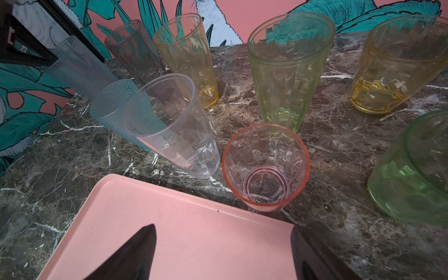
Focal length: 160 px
1. to reach the tall bluish translucent tumbler @ 78,69 the gripper should move how much each direction in its frame
left 0.272 metres; up 0.074 metres; forward 0.273 metres
2. to reach the salmon-pink tray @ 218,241 the gripper should move how much each direction in its frame
left 0.003 metres; down 0.115 metres; forward 0.072 metres
3. Please say if the short pink tumbler @ 280,177 is on the left or right of the tool.
right
4. how much further does the gripper need to advance to be level with the short pink tumbler @ 280,177
0.121 metres
